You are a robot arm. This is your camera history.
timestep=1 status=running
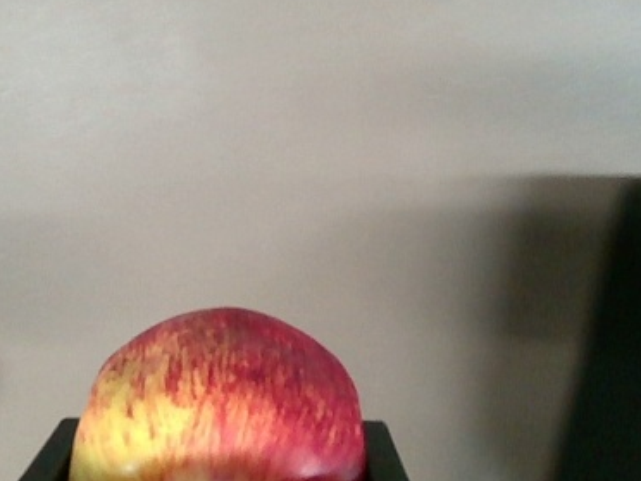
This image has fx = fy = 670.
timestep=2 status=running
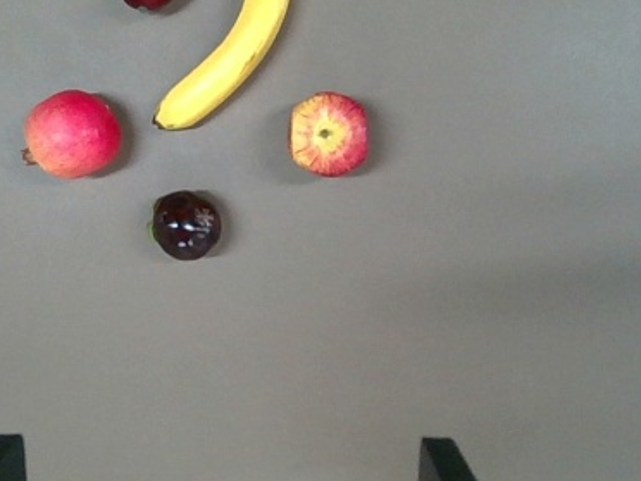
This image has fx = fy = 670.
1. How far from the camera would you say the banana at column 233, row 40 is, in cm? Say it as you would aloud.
fifty-five centimetres
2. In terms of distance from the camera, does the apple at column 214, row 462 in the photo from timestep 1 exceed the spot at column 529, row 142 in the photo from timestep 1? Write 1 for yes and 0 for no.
0
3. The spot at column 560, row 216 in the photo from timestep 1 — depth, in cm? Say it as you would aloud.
thirty-six centimetres
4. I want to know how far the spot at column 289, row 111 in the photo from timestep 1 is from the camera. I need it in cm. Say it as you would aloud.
thirty-four centimetres
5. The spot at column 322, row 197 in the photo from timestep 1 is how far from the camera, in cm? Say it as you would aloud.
thirty-six centimetres
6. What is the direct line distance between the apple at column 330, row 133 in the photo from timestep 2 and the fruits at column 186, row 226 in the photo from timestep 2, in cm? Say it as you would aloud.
fourteen centimetres
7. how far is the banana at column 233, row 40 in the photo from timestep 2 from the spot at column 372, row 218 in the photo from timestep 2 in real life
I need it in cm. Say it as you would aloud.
twenty centimetres
